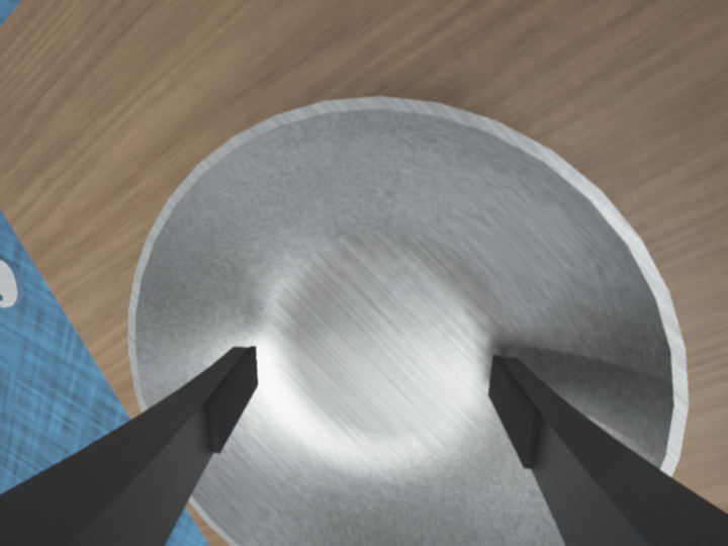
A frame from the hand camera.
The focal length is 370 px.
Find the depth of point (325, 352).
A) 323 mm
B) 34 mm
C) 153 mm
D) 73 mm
C
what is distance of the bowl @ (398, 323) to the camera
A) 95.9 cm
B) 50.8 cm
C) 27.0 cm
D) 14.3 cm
D
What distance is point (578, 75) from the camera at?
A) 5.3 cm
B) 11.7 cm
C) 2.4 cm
B
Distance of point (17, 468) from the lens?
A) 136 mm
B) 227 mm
B
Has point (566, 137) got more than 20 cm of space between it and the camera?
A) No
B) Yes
A
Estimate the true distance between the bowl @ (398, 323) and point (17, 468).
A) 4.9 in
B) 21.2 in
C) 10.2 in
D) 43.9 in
C
